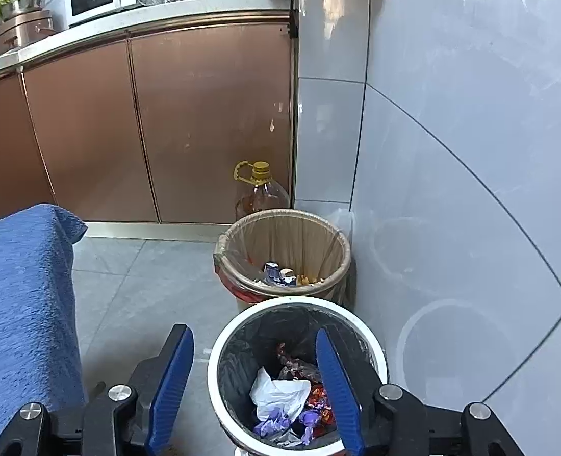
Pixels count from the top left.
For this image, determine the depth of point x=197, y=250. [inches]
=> 41.3 inches
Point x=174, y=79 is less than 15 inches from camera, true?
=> no
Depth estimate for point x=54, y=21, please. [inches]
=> 37.1 inches
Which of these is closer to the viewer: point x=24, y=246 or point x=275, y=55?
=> point x=24, y=246
